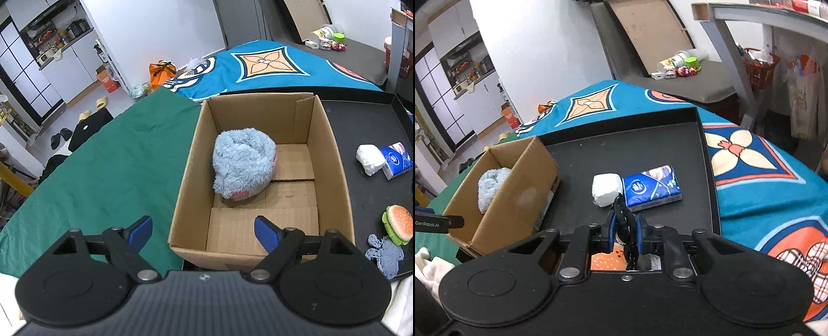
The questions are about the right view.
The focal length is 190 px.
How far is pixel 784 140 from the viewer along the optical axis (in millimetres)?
472

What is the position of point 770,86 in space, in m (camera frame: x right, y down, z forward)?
(0.557, -0.324, 0.535)

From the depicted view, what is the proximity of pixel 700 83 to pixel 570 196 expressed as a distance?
52.1 cm

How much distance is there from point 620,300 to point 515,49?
5.421 feet

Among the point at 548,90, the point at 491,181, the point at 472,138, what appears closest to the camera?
the point at 491,181

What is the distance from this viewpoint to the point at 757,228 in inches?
7.32

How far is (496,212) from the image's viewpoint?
0.187 m

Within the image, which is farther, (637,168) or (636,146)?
(636,146)

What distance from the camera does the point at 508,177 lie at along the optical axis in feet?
0.704

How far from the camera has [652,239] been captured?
0.297 feet

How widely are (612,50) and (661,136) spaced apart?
54.0 cm

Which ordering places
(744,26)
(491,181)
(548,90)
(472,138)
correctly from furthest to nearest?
1. (472,138)
2. (548,90)
3. (744,26)
4. (491,181)

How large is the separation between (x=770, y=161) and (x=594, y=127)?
336 millimetres

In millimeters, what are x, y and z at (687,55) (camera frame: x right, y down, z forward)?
(248, -471, 656)

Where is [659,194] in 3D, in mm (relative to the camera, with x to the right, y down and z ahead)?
(39, 29, 233)

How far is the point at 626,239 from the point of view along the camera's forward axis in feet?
0.396

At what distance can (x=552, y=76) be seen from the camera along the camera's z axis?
1364mm

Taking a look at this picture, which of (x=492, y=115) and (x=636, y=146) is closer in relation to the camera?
(x=636, y=146)

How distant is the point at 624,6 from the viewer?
23.78 inches

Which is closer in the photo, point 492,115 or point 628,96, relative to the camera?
point 628,96

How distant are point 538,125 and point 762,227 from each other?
611 millimetres

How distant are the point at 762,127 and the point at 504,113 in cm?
224.6

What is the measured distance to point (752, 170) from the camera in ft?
0.788
